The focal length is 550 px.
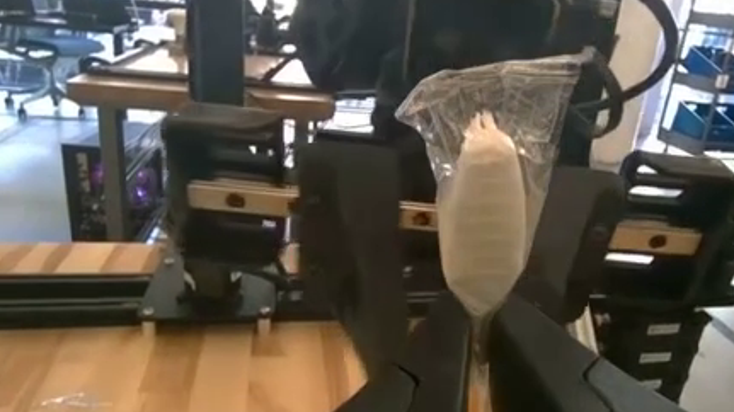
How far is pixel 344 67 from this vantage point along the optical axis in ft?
0.909

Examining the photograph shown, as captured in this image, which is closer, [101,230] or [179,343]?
[179,343]

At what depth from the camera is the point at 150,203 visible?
2404mm

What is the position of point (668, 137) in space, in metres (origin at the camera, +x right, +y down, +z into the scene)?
(2.581, -0.593, 4.457)

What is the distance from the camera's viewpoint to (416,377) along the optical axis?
0.069 metres

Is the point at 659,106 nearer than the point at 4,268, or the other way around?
the point at 4,268

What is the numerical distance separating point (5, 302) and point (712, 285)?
0.791m

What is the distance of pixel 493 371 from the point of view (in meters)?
0.089

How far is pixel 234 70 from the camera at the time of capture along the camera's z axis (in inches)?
19.34

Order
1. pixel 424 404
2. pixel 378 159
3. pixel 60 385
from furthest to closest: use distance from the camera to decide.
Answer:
pixel 60 385
pixel 378 159
pixel 424 404

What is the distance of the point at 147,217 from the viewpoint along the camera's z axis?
7.481 feet

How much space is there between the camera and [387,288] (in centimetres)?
14.5

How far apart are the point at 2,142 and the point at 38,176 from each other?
2.548 ft

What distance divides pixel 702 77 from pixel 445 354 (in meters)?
5.134

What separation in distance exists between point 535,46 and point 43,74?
4.756 metres

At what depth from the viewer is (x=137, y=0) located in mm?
3836

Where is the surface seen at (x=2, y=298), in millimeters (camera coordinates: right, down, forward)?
(-350, 90, 571)
